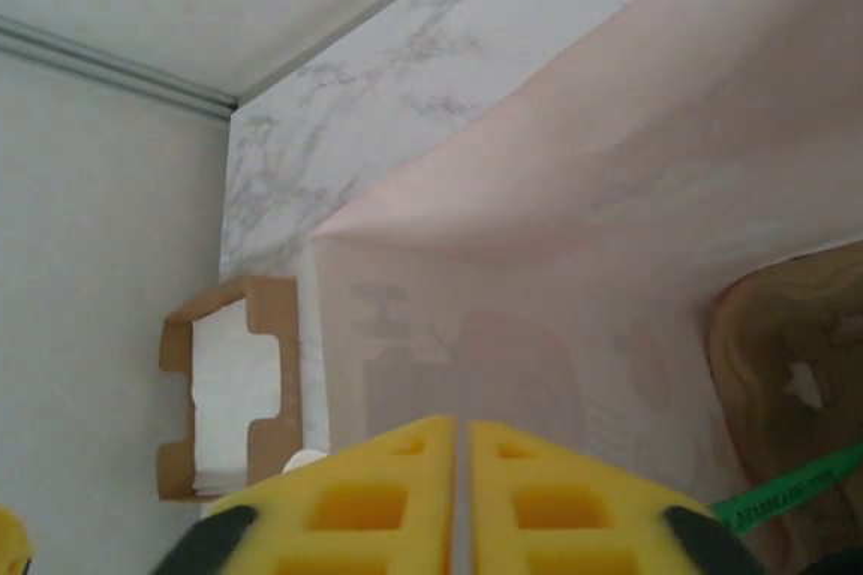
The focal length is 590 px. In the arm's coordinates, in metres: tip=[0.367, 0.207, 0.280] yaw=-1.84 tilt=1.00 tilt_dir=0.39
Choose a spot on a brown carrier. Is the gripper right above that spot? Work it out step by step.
Brown carrier: at (826, 367)
Spot straight below the gripper: (847, 417)
Gap right in the picture ≈ -0.005 m
Gap up in the picture ≈ 0.022 m
Picture right, in the arm's axes = (cos(yaw), sin(yaw)) = (cos(-1.84), sin(-1.84)) = (-0.266, -0.964)
Picture up, in the arm's axes = (-sin(yaw), cos(yaw)) = (0.964, -0.266)
Move = gap right × picture right + gap up × picture up = -0.005 × (-0.266, -0.964) + 0.022 × (0.964, -0.266) = (0.023, -0.001) m
Target = tip + move = (0.367, 0.207) + (0.023, -0.001) = (0.390, 0.206) m
Length of the move = √(0.023² + (-0.001)²) = 0.023 m
Lined up (within 0.02 m)? 0.023 ≥ 0.02, so no
